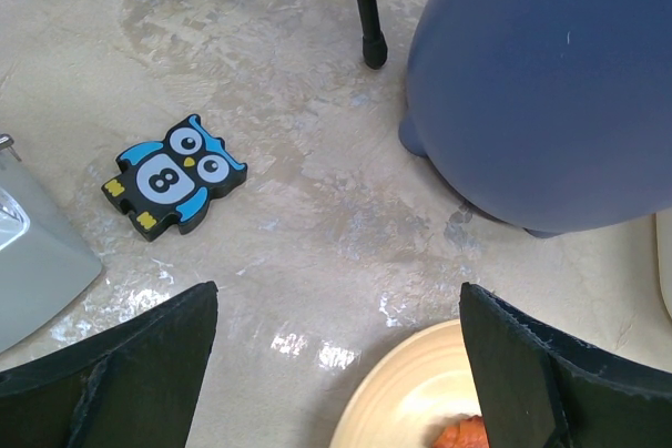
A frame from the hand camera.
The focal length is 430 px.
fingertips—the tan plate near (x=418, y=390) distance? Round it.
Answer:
14 centimeters
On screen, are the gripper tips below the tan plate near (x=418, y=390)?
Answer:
no
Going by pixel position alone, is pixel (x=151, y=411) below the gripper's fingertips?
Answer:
yes
